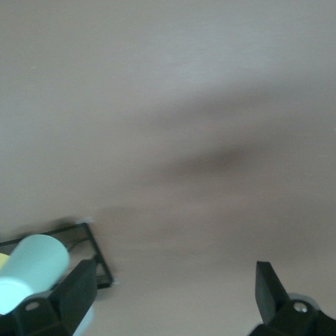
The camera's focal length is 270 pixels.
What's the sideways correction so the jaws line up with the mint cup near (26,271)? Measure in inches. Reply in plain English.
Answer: The left/right displacement of the mint cup near (26,271) relative to the tool tip is 7.7 inches left.
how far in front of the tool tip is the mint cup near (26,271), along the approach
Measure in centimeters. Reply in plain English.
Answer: The along-axis distance from the fingertips to the mint cup near (26,271) works out to 15.6 centimeters.
